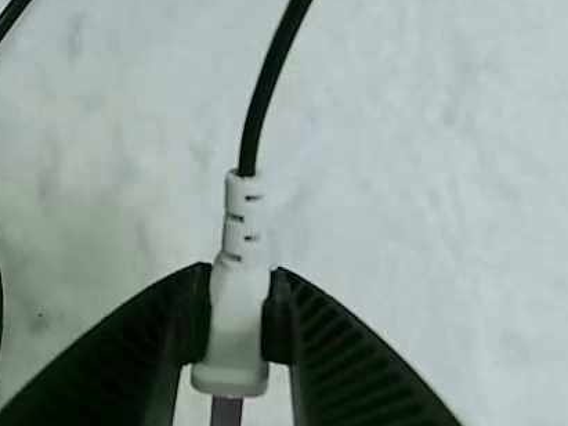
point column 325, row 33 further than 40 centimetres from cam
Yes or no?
No.
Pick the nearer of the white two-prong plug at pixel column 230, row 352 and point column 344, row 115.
white two-prong plug at pixel column 230, row 352
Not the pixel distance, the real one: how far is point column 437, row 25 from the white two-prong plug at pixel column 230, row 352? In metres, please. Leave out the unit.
0.151
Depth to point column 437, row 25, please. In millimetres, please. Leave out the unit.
228
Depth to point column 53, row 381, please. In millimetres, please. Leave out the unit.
97
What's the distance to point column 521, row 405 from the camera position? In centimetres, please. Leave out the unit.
20.4
